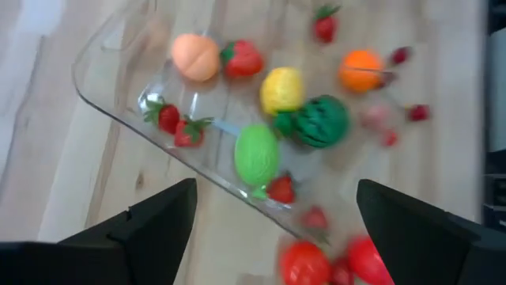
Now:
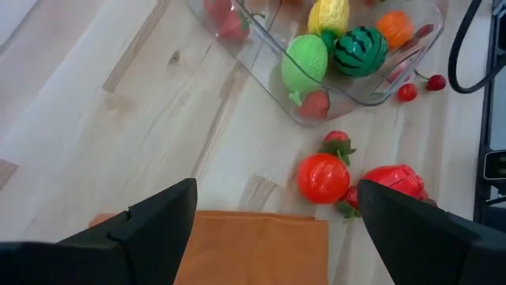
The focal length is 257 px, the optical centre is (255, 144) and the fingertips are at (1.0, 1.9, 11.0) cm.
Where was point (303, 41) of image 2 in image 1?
[248, 135]
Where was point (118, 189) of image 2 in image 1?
out of view
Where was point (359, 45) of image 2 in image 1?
[316, 128]
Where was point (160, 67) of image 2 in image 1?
[129, 195]
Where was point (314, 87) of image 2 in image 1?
[272, 177]
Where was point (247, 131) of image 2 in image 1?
[224, 235]
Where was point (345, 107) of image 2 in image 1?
[316, 180]
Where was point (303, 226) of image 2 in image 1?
out of view
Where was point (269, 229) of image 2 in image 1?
out of view
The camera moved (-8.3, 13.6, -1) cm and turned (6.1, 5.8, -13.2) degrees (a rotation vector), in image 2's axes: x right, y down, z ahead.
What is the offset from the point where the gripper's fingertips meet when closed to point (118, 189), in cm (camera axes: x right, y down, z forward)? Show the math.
Same point in image 1: out of view, so can't triangulate
Depth ≈ 24.5 cm
Right of the camera = (x - centre x) · depth / focal length = (118 - 255) · 24.5 / 257 = -13.1 cm
Down from the camera = (y - centre y) · depth / focal length = (189 - 144) · 24.5 / 257 = 4.3 cm
From the fingertips = (right, down, depth) - fingertips = (-13.1, 4.3, 24.5) - (1.0, 1.9, 11.0) = (-14.1, 2.4, 13.5) cm
Would closing now pinch that exact spot? no
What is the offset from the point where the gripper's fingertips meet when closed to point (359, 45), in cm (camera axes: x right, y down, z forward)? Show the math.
Same point in image 1: (316, 128)
Lens distortion: small
Corrected for the turn = (316, 128) rotated by (-6.1, -5.8, 13.2) degrees = (288, 166)
Shift in y = 166 - 45 = 121 px
Pixels from centre = 166 - 144 = 22 px
Depth = (focal length · move down - pixels from centre · move ahead) / shift = (257 · 13.6 - 22 · (-1)) / 121 = (3495.2 - (-22)) / 121 = 3517.2 / 121 = 29.1 cm
Right of the camera ≈ 11.9 cm
Down from the camera ≈ -11.3 cm
From the fingertips = (right, down, depth) - fingertips = (11.9, -11.3, 29.1) - (1.0, 1.9, 11.0) = (10.9, -13.2, 18.1) cm
Would closing now pinch that exact spot? no
